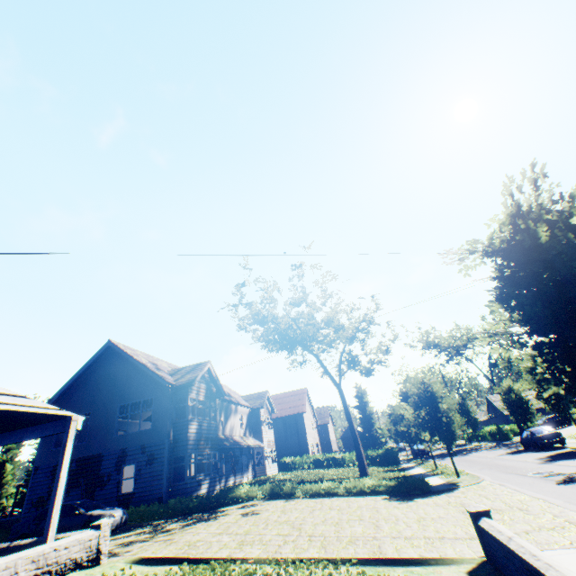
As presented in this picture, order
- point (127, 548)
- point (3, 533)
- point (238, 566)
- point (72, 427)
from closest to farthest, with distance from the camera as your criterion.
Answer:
point (238, 566)
point (72, 427)
point (127, 548)
point (3, 533)

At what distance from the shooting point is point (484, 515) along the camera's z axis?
22.5 feet

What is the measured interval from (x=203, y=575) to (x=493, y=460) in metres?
25.8

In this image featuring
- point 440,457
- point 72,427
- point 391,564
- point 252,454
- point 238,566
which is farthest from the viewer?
point 440,457

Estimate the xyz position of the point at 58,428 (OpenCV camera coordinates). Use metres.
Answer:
(-7.46, 4.57, 9.34)

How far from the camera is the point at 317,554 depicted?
758cm

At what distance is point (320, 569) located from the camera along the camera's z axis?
23.1 feet

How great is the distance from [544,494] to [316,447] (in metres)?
40.2

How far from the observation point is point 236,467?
2614 cm

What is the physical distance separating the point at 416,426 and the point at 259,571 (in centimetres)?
1567

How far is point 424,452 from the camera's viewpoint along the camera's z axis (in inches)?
1510

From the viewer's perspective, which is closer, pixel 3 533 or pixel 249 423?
pixel 3 533

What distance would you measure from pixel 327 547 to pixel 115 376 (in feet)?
63.3

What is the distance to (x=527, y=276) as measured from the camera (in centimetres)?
590

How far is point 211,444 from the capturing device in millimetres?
20938

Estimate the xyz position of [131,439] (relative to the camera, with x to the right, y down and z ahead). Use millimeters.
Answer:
(-10234, 9939, 18875)

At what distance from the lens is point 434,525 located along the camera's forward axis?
9453mm

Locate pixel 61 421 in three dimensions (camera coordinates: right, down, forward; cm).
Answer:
(-742, 438, 944)

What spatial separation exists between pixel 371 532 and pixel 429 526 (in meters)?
1.98

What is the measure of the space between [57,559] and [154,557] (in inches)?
101

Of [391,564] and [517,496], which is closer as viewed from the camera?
[391,564]

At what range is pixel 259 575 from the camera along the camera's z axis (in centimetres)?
684
